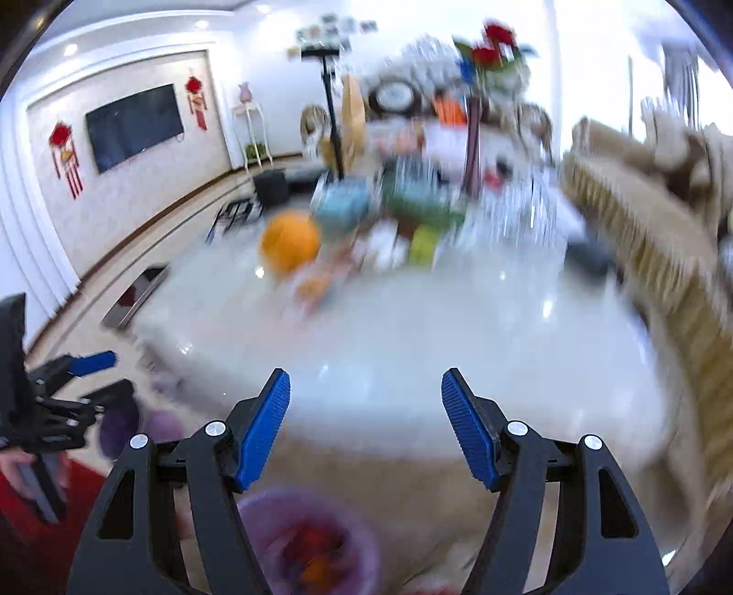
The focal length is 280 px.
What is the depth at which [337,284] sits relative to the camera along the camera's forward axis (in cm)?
32.1

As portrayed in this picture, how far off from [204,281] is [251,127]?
149.06 inches

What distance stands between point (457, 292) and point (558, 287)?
131mm

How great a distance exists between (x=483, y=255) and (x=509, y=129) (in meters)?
1.602

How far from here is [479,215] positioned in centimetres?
43.0

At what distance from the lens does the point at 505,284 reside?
292 mm

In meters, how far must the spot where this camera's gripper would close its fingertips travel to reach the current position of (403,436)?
0.085

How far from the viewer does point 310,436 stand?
190mm

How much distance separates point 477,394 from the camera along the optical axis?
19.7cm

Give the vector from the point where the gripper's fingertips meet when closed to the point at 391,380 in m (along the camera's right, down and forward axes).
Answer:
(0.017, 0.027, 0.089)

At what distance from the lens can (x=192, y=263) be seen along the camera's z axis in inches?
16.25

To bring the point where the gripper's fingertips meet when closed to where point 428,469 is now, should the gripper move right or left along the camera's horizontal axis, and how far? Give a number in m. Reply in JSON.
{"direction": "right", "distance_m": 0.039}

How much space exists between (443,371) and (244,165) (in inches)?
162.03

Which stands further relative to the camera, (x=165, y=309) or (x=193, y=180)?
(x=193, y=180)

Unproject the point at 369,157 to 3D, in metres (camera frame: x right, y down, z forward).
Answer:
(0.005, -0.472, 0.839)

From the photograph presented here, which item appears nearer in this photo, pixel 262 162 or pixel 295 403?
pixel 295 403

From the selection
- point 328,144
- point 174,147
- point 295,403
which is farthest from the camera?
point 174,147

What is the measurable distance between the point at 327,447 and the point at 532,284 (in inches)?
10.83

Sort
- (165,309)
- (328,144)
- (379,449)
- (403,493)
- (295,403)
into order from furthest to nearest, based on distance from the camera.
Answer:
(328,144)
(165,309)
(295,403)
(379,449)
(403,493)

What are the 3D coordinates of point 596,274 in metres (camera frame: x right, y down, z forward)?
(0.280, -0.032, 0.260)

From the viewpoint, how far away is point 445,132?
56.8 cm

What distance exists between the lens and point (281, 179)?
52.6 centimetres

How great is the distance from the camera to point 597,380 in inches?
7.14

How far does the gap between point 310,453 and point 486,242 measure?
33.8 centimetres

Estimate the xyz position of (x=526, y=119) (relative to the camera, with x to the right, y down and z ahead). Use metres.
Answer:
(0.930, -1.068, 1.200)

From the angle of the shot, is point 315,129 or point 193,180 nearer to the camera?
point 315,129

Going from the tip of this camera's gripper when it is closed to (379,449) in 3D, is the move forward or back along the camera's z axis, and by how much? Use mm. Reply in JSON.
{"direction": "forward", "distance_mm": 50}
